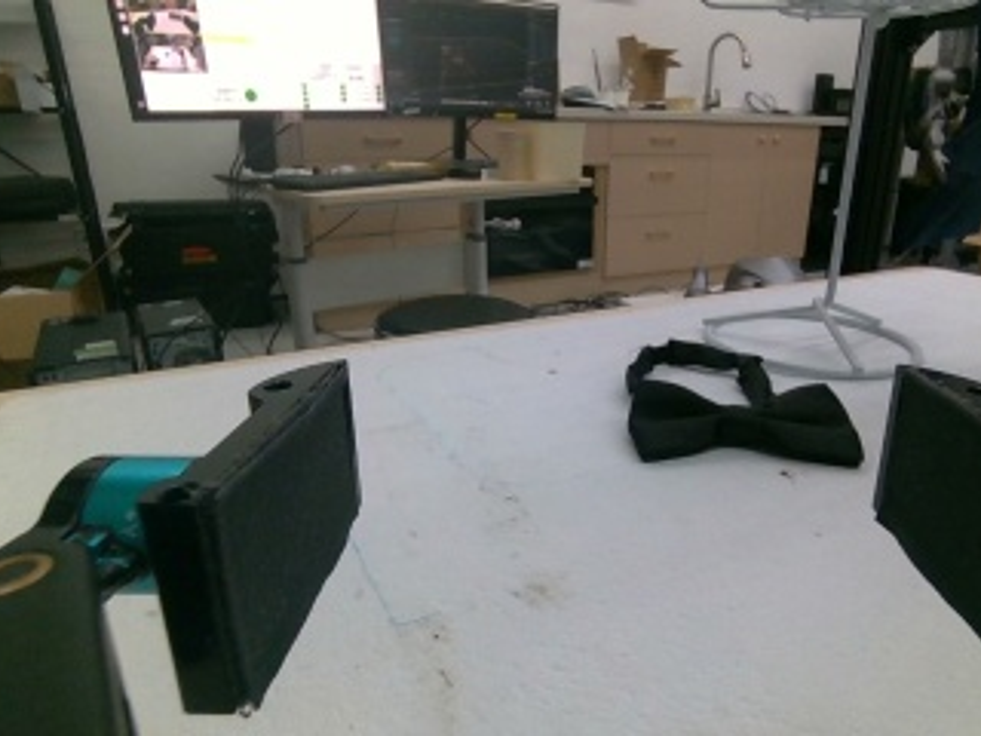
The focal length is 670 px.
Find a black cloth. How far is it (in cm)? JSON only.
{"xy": [792, 424], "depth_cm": 29.3}
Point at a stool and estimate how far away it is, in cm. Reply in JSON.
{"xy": [424, 314], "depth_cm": 130.8}
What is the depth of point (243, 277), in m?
2.408
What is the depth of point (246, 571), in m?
0.065
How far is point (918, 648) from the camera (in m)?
0.185
